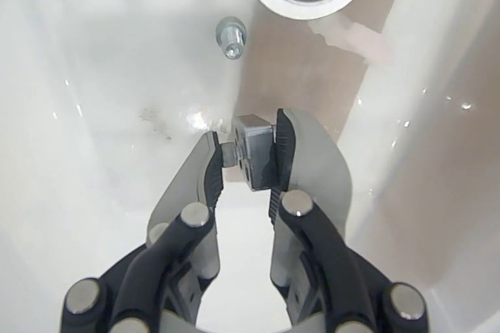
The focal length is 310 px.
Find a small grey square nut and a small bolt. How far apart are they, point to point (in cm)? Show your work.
Small grey square nut: pixel (253, 157), depth ≈ 12.2 cm
Small bolt: pixel (230, 37), depth ≈ 12.7 cm
Offset across the image ≈ 4.9 cm
Depth offset = 12.7 − 12.2 = 0.5 cm
Distance = √(offset across the image² + depth offset²) = √(4.9² + 0.5²) = 4.9 cm
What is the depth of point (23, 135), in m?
0.144
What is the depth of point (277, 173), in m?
0.124
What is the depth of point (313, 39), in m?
0.137
